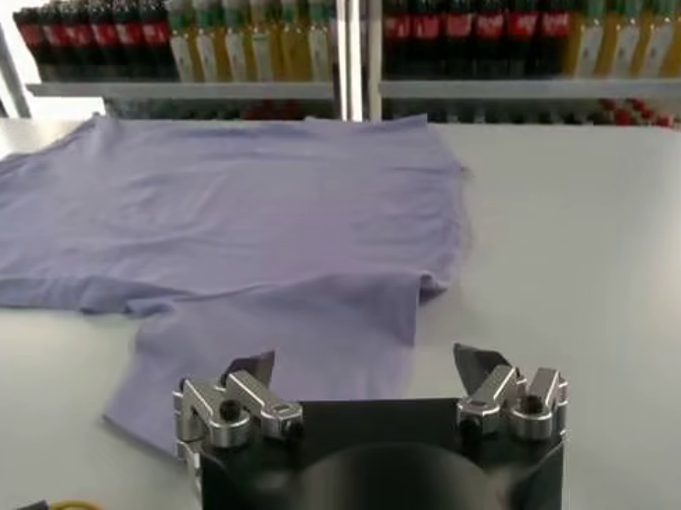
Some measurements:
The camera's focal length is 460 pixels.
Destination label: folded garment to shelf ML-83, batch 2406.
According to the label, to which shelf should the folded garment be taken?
Shelf ML-83
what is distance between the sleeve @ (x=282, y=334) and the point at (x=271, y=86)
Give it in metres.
I'd say 0.969m.
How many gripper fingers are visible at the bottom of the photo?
Two gripper fingers are visible.
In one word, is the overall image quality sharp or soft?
Soft
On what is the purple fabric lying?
On a white surface
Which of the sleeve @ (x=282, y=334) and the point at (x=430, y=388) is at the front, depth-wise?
The point at (x=430, y=388) is closest.
